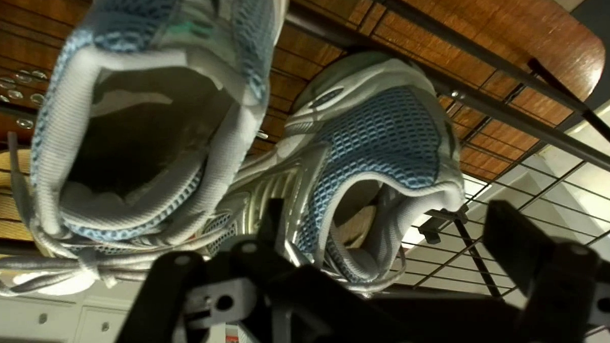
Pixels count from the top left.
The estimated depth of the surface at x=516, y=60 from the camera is 26.1 in.
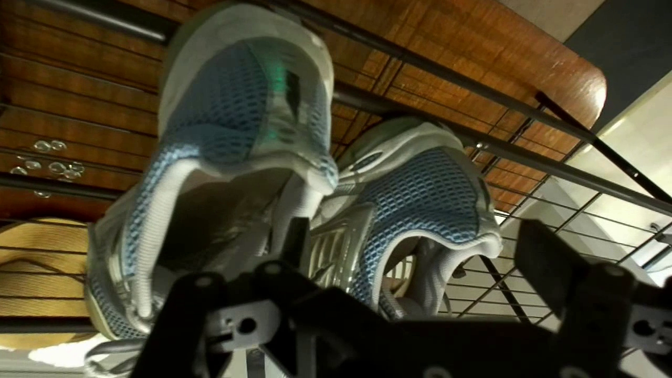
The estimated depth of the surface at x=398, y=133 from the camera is 9.9 in.
